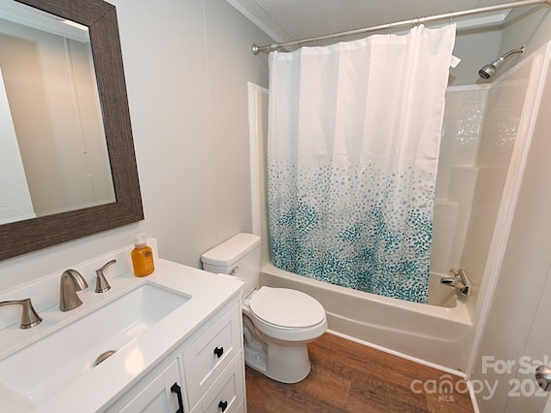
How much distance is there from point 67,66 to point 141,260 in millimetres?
747

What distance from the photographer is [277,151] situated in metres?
1.83

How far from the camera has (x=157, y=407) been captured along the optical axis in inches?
25.7

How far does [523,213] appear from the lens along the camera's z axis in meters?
1.09

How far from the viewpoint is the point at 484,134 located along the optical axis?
5.89 ft

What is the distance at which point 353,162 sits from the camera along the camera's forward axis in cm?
164

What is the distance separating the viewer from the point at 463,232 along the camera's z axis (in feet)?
6.39

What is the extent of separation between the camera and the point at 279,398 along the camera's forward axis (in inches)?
54.2

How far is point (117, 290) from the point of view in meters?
0.91

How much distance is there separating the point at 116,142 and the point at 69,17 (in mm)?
409

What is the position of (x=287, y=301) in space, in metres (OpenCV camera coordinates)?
(0.07, 0.59, 1.48)

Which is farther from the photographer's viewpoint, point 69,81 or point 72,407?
point 69,81

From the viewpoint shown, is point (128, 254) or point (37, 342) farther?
point (128, 254)

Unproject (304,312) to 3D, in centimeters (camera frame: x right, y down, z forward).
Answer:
(16, 61, 139)

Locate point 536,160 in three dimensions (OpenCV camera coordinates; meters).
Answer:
(1.11, -0.20, 1.04)

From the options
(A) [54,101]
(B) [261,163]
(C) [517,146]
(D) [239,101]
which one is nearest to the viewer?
(A) [54,101]

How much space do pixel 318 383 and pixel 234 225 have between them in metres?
1.11

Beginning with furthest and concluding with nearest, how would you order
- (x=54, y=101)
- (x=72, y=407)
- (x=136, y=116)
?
(x=136, y=116) → (x=54, y=101) → (x=72, y=407)

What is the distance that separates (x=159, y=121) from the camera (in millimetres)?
1105

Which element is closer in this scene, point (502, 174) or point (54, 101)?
point (54, 101)

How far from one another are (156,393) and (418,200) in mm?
1577

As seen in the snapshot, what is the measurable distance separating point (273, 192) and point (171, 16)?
3.96ft

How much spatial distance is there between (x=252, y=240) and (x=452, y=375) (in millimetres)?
1504
